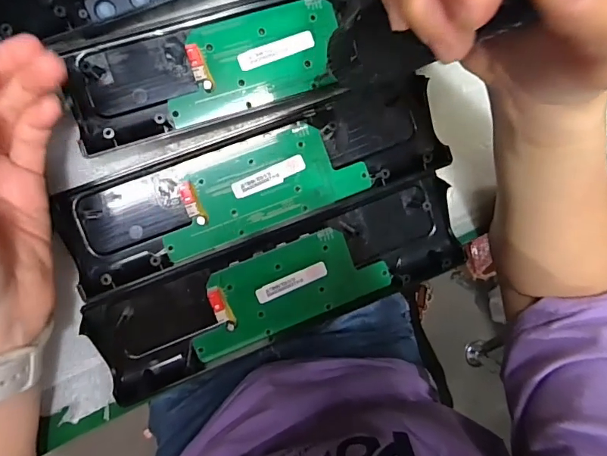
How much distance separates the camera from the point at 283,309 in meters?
0.294

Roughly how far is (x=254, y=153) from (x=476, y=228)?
0.172 metres

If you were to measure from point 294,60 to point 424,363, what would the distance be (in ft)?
1.219

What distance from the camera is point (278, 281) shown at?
0.290 meters

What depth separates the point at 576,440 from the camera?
232mm

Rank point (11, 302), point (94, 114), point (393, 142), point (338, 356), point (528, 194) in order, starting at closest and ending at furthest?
1. point (11, 302)
2. point (528, 194)
3. point (94, 114)
4. point (393, 142)
5. point (338, 356)

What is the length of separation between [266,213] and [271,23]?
11.9cm

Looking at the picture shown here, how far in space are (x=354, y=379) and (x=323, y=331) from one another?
5.8cm

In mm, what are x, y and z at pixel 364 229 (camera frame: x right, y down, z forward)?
(42, 1, 306)

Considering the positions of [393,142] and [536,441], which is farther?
[393,142]

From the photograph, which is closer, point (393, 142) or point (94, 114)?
point (94, 114)

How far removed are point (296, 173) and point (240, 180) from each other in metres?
0.036

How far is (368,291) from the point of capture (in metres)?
0.300

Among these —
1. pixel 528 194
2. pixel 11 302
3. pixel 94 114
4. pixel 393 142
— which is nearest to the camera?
pixel 11 302

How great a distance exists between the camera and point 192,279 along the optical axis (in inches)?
11.26

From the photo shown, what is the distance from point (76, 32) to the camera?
0.255 metres

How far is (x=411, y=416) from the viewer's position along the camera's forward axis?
12.68 inches

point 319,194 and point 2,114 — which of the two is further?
point 319,194

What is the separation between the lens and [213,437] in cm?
43.1

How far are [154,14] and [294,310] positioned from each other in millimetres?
207

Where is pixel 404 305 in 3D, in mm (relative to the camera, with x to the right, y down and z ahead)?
(123, 95, 537)

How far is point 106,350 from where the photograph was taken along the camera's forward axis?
0.280 meters

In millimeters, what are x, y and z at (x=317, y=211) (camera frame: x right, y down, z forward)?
(9, -11, 288)
